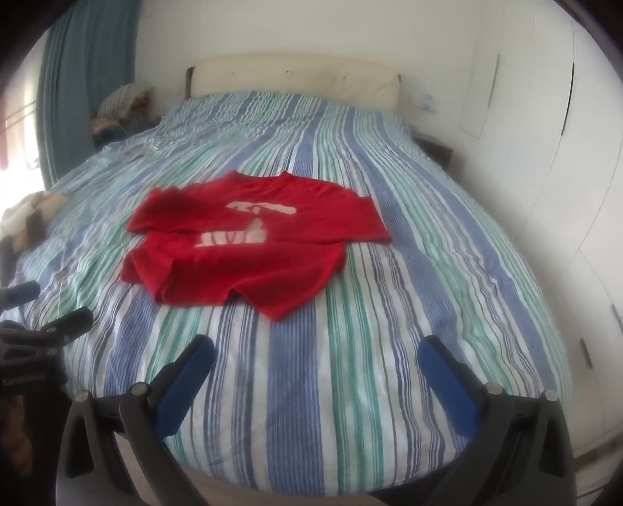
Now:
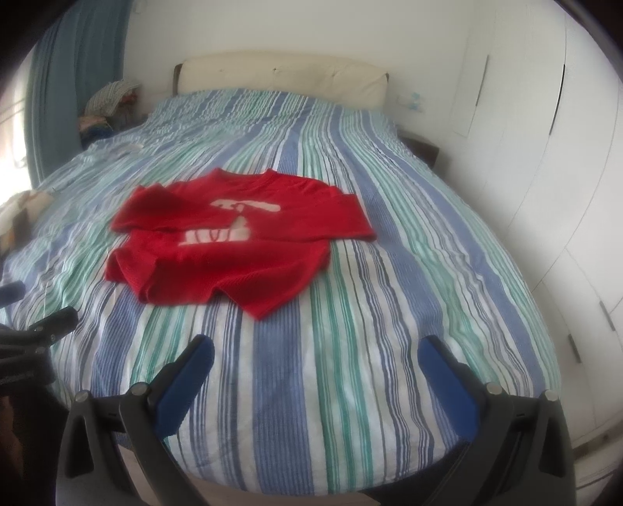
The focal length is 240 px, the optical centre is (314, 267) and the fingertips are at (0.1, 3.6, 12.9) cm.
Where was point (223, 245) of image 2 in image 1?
[239, 247]
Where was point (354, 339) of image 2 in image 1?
[369, 342]
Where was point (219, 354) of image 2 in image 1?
[235, 355]
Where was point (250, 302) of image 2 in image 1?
[267, 303]
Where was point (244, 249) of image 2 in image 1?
[260, 251]
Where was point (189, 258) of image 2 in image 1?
[205, 260]
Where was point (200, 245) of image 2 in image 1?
[216, 247]
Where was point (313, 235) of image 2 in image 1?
[329, 238]
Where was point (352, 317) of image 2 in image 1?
[367, 319]
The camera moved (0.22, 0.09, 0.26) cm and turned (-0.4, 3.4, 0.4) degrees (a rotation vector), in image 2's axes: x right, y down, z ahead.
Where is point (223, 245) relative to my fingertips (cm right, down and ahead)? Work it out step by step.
In image 1: (239, 247)
Lens distortion: small
With the camera's turn undone = (239, 247) rotated by (0.4, -3.4, -0.4) degrees = (223, 245)
Shift in x = 223 - 223 = 0 px, too small to triangulate
Depth: about 30.1 cm
Right of the camera: about -12.1 cm
Down from the camera: about -3.0 cm
From the fingertips = (right, down, depth) - fingertips = (-12.1, -3.0, 30.1) - (0.1, 3.6, 12.9) = (-12.2, -6.6, 17.2) cm
Between the fingers? no
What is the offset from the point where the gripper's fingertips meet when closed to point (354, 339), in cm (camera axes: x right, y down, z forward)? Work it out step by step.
In image 1: (369, 342)
Lens distortion: small
With the camera's turn undone = (369, 342) rotated by (0.4, -3.4, -0.4) degrees = (355, 339)
Shift in x = 355 - 354 = 1 px, too small to triangulate
Depth: about 25.8 cm
Right of the camera: about 4.5 cm
Down from the camera: about 8.1 cm
From the fingertips = (right, down, depth) - fingertips = (4.5, 8.1, 25.8) - (0.1, 3.6, 12.9) = (4.4, 4.5, 12.9) cm
Between the fingers? no
